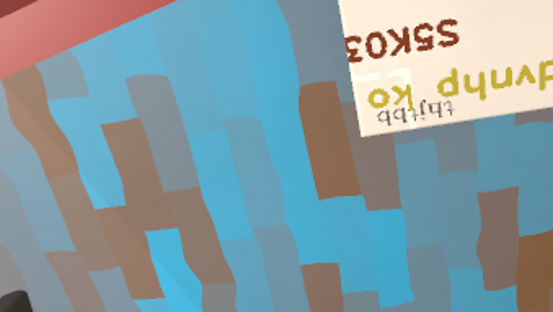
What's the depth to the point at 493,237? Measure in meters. It's roughly 0.21m from the lens.
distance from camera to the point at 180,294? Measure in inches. Looks like 9in.
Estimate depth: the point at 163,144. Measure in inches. It's roughly 8in from the lens.
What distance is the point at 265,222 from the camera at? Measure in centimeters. Estimated at 21cm.
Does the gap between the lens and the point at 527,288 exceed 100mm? yes
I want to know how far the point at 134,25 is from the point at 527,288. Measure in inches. Somewhere around 6in.
